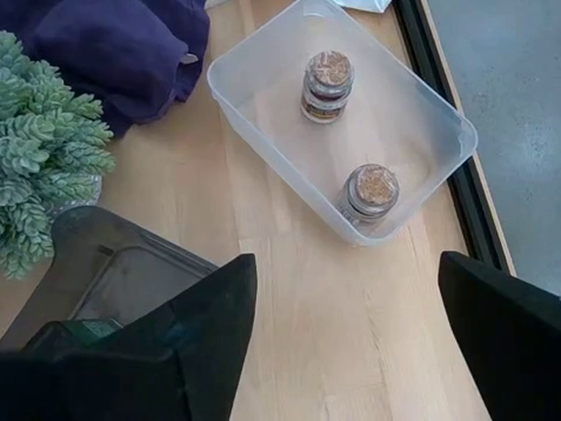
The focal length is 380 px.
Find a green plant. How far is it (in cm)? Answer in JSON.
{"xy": [21, 156], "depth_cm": 19.7}
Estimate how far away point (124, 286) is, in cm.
30.4
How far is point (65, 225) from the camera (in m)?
0.235
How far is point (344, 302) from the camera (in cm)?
31.9
